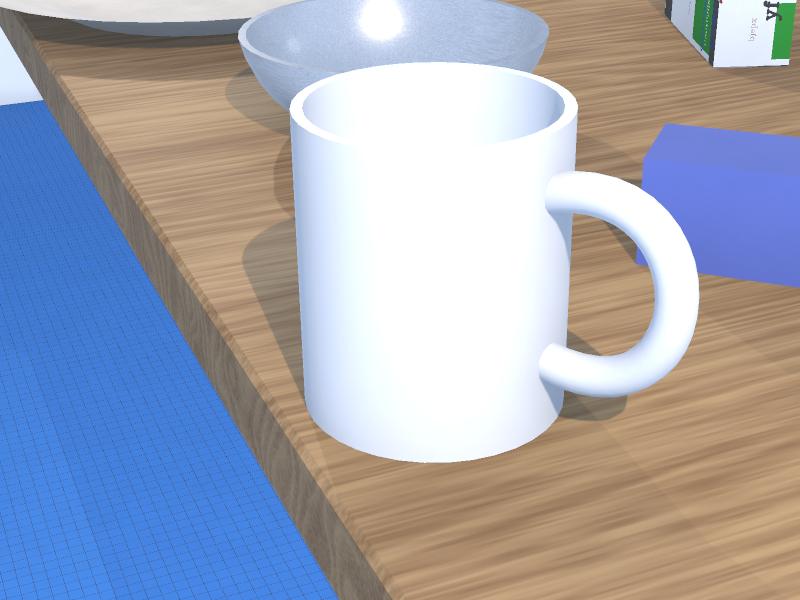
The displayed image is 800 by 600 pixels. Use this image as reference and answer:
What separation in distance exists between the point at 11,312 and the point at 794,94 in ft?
6.752

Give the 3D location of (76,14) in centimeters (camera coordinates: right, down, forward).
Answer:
(-16.9, -14.9, 69.0)

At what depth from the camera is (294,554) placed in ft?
5.828

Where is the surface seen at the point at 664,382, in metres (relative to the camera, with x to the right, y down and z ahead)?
(0.071, 0.022, 0.355)

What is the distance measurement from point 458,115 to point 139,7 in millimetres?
406

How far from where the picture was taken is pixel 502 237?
0.981ft

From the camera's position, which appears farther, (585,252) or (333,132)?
(585,252)

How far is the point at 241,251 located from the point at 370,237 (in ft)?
0.471

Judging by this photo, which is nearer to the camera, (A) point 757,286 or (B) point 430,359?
(B) point 430,359

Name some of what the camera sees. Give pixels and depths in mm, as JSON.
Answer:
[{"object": "mug", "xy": [458, 260], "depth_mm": 298}]

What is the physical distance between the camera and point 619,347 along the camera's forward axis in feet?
1.224

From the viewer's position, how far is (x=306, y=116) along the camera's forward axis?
0.324 m

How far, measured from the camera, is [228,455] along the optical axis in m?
1.994

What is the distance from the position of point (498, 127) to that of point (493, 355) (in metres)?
0.068

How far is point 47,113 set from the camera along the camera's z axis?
3.451m

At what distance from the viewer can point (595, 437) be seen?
33.2cm

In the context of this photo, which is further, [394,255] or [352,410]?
[352,410]

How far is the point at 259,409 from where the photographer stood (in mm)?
360
